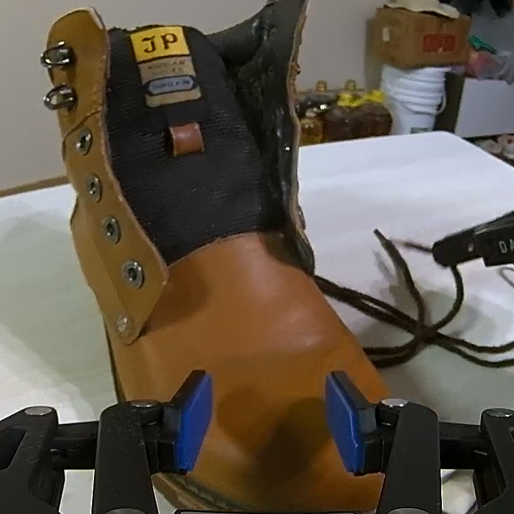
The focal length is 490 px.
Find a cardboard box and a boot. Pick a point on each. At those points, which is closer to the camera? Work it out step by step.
Cardboard box: at (406, 38), depth ≈ 190.1 cm
Boot: at (177, 123), depth ≈ 22.0 cm
Depths: 22.0 < 190.1
Closer: boot
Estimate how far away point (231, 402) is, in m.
0.190
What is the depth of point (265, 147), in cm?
23.9
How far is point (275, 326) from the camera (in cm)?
20.5
